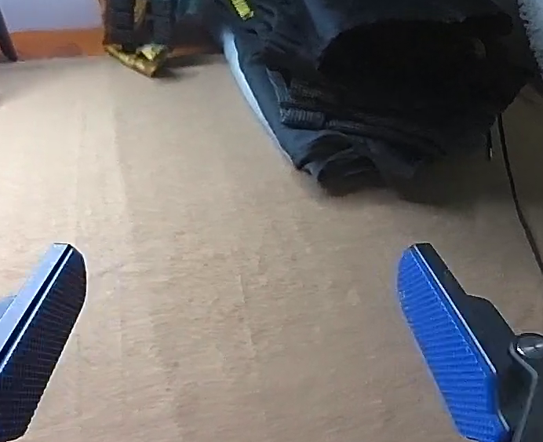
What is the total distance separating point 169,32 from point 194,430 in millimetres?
337

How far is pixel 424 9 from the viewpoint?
29.4 centimetres

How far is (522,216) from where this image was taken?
38.5 cm

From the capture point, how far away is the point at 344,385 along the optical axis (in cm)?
26.5

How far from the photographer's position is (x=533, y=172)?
42.9cm

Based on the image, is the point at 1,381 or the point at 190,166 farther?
the point at 190,166

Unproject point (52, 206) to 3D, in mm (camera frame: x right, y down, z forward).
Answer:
(-146, -5, 304)

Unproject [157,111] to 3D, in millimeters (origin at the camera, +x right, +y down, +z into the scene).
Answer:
(-96, -90, 389)

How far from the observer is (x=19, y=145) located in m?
0.33

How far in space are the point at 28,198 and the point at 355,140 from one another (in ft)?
0.77

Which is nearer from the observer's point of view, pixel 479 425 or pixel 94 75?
pixel 479 425

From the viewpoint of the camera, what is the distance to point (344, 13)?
11.19 inches

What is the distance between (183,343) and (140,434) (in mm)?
59

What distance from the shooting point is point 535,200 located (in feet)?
1.32

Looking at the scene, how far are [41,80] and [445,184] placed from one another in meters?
0.37

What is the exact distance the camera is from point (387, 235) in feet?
1.13

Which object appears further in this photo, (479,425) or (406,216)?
(406,216)

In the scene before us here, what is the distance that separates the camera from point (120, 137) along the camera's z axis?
36.0 cm

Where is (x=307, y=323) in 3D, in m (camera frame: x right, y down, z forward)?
(0.022, 0.062, 0.286)

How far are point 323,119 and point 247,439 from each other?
220 millimetres

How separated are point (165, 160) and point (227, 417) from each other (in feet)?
0.64
